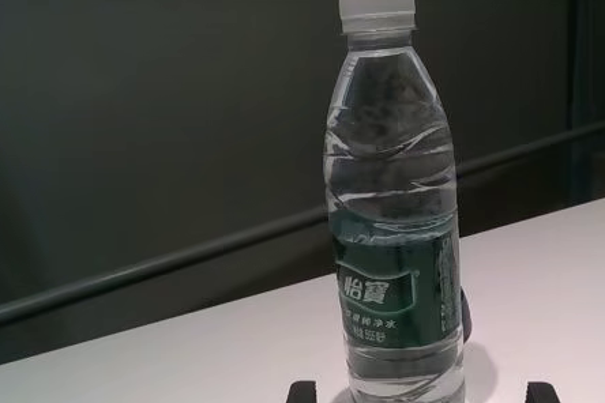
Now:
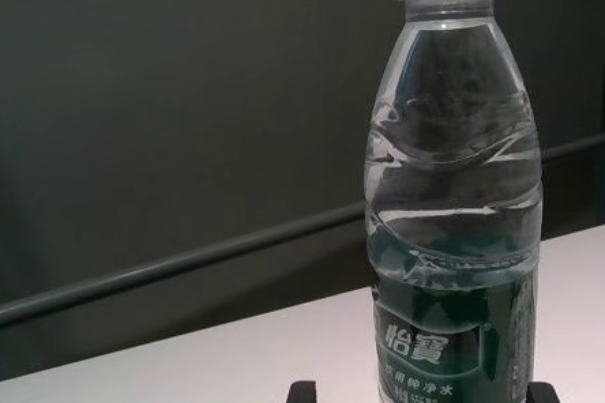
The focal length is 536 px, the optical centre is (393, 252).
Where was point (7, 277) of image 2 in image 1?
[8, 278]
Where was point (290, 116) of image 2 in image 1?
[271, 122]
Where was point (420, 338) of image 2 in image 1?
[368, 284]
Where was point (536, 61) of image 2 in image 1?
[501, 66]
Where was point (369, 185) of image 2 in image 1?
[327, 174]
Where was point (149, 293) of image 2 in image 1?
[142, 291]
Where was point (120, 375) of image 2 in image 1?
[128, 348]
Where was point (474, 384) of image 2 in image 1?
[412, 319]
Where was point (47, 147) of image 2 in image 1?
[43, 156]
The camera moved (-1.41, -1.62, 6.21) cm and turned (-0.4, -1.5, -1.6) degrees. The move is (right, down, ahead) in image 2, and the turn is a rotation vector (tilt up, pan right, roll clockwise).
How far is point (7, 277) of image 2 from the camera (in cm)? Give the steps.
In image 1: (8, 278)
Lens distortion: small
Without the rotation = (8, 278) rotated by (0.4, 1.5, 1.6) degrees = (28, 263)
Parallax in x = 28 − 7 = 21 px
Pixels from centre = 28 − 393 = -365 px
Depth = (focal length × move right − pixels from centre × move ahead) / parallax = (536 × (-1.41) − (-365) × 6.21) / 21 = (-755.76 − (-2266.65)) / 21 = 1510.89 / 21 = 71.9 cm
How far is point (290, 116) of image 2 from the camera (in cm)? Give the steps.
In image 1: (271, 122)
Lens distortion: small
Without the rotation = (271, 122) rotated by (0.4, 1.5, 1.6) degrees = (289, 116)
Parallax in x = 289 − 290 = -1 px, too small to triangulate
Estimated depth ≈ 83.8 cm
